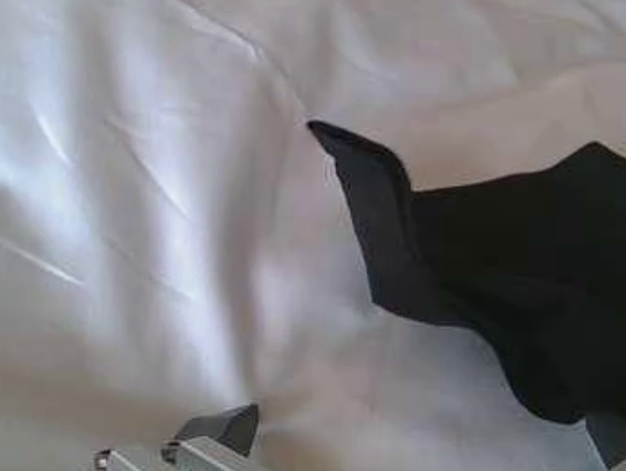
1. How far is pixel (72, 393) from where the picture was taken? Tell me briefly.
The estimated depth of pixel (72, 393) from the camera is 189 mm.
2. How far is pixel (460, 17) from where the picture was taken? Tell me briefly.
The estimated depth of pixel (460, 17) from the camera is 387 mm.
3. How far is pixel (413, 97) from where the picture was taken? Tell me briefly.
The estimated depth of pixel (413, 97) from the camera is 325 mm.
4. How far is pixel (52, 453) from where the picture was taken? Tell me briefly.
The estimated depth of pixel (52, 453) from the camera is 175 mm.
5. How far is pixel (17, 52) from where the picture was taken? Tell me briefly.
The estimated depth of pixel (17, 52) from the camera is 251 mm.
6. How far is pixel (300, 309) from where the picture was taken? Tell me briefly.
The estimated depth of pixel (300, 309) from the camera is 226 mm.
